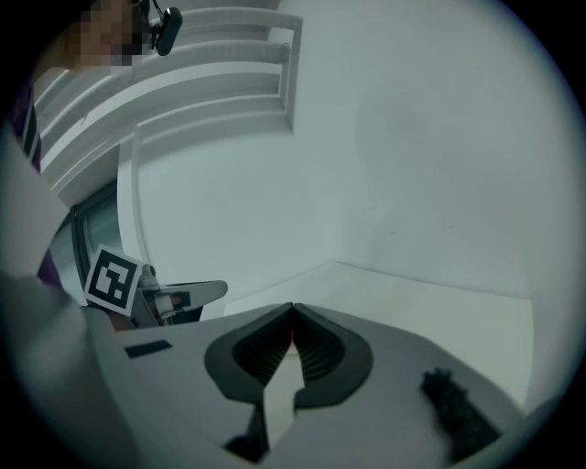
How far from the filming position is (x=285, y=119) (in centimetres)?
74.3

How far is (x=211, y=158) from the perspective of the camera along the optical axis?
23.49 inches

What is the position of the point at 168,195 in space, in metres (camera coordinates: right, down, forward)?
(-0.610, -0.183, 0.521)

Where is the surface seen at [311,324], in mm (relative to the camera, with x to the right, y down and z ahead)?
(11, 58, 77)

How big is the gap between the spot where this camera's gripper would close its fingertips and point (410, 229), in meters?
0.414

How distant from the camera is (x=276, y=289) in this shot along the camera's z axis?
62.2 centimetres

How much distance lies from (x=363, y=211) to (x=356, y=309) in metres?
0.336

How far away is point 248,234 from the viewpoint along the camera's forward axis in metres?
0.650

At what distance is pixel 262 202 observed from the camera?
2.225 ft

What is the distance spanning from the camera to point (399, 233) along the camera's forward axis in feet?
1.199

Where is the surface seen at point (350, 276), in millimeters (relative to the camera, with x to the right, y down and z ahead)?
(233, 177, 535)

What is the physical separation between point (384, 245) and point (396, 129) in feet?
1.182

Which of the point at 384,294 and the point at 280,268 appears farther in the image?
the point at 280,268

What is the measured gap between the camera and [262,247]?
2.198 feet

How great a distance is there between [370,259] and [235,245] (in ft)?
1.958

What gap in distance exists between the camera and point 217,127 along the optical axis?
1.988 feet

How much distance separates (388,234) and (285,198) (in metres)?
0.514

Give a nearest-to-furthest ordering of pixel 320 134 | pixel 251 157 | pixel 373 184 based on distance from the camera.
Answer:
pixel 373 184 → pixel 320 134 → pixel 251 157

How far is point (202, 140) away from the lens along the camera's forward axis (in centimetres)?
58.0

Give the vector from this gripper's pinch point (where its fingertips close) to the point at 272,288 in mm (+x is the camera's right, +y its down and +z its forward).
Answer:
(-99, 217, 544)

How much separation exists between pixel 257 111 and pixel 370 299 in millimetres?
1112

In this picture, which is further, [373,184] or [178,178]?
[178,178]

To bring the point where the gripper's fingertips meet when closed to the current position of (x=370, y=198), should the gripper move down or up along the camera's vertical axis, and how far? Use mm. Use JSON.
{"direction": "up", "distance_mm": 173}

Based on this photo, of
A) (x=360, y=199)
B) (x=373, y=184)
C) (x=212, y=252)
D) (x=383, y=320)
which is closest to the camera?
(x=383, y=320)

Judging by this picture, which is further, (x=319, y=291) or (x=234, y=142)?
(x=234, y=142)

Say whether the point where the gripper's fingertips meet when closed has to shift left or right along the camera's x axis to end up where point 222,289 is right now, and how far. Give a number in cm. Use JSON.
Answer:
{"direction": "left", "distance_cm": 10.6}

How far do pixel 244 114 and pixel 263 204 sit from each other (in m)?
0.599
